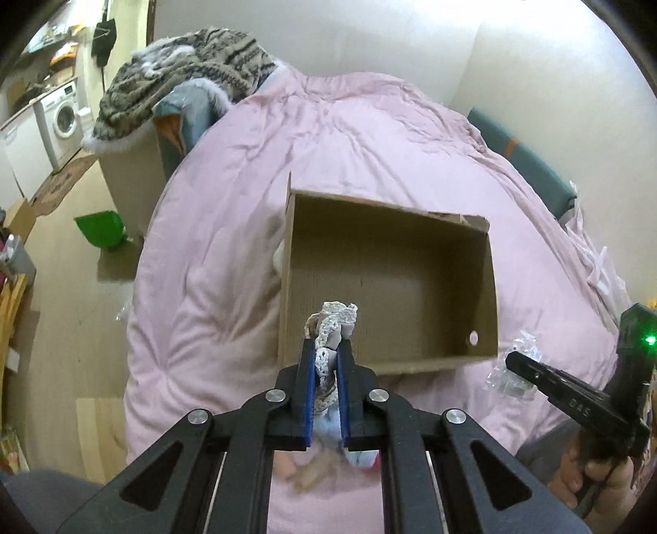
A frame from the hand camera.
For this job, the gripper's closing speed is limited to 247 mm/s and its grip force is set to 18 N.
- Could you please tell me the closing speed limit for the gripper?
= The gripper's closing speed is limited to 247 mm/s.
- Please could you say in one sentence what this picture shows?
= The picture shows a gripper holding a crumpled, shiny item near an open cardboard box on a bed.
- Out of the pink duvet seen at x=214, y=263 and the open cardboard box seen at x=490, y=287, which is closer in?
= open cardboard box
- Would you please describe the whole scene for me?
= A black gripper is holding a crumpled, silvery item in front of an open cardboard box that rests on a pink-covered bed. Folded fabrics are piled at the far left corner of the bed, and a washing machine is visible in the background on the left. A person's hand is partly visible at the lower right, by a black device with a green light.
- I need to know which of the spot at pixel x=117, y=226 and the spot at pixel x=321, y=80 is farther from the camera.
= spot at pixel x=321, y=80
- Do you think the spot at pixel x=189, y=186 or the spot at pixel x=329, y=491 is closer to the camera?
= spot at pixel x=329, y=491
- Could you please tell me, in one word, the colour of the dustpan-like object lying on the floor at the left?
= Green
